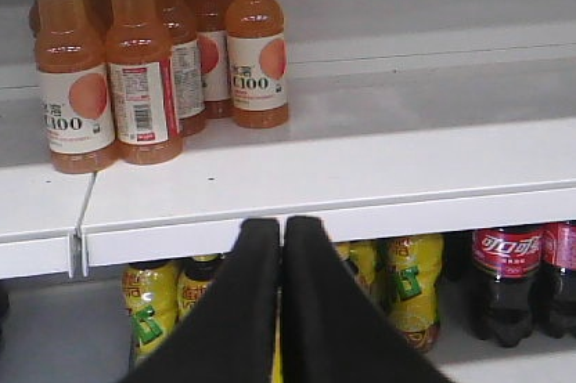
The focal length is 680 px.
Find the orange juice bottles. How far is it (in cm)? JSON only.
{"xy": [147, 62], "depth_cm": 65.0}
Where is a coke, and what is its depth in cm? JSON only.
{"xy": [508, 263], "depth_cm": 79.8}
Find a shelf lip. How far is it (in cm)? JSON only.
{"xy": [395, 202], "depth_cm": 60.1}
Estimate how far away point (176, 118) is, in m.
0.689
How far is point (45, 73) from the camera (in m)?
0.639
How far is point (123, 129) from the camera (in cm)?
67.4
